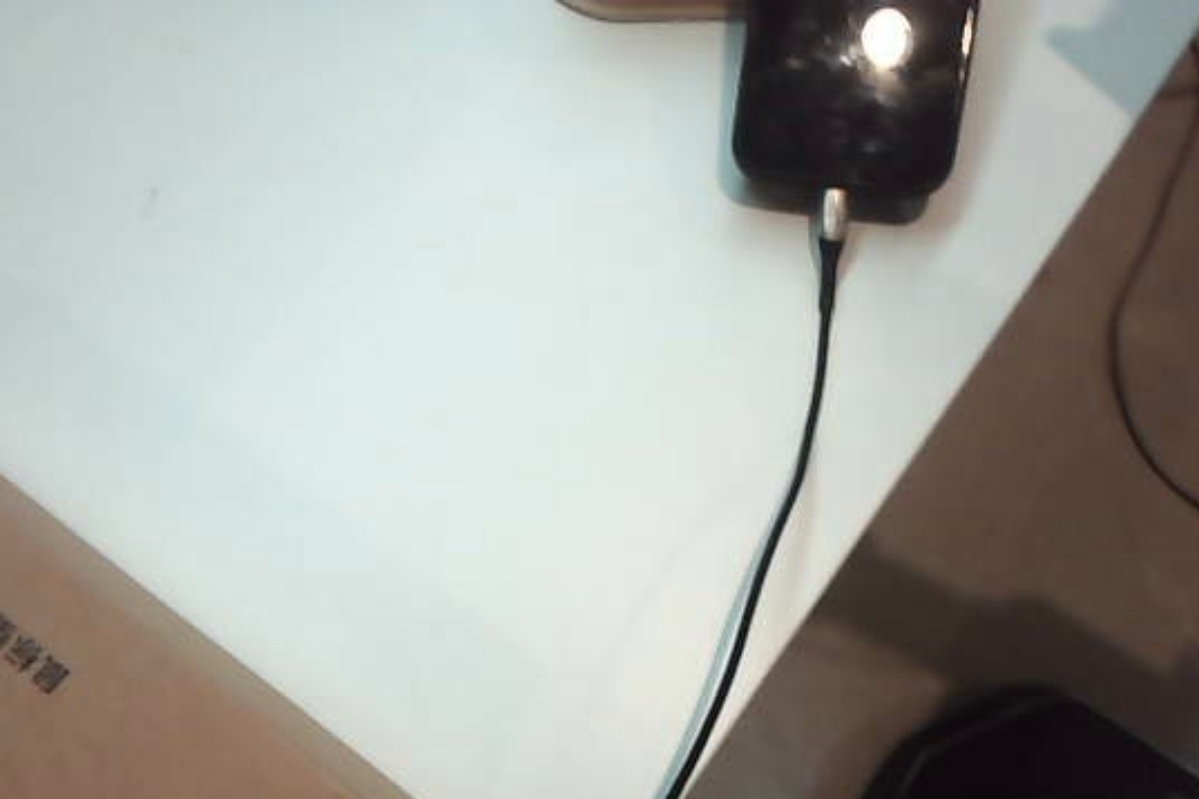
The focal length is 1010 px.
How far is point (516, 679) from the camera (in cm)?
34.4
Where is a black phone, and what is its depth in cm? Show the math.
Pixel: (849, 83)
Endpoints: (739, 79), (961, 103)
Size in pixels = √((961 - 739)² + (103 - 79)²) = 223 px
True size ≈ 8.1 cm
Distance = focal length · true size / size in pixels = 1010 · 8.1 / 223 = 36.7 cm
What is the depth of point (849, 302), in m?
0.38
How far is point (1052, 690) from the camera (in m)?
1.03
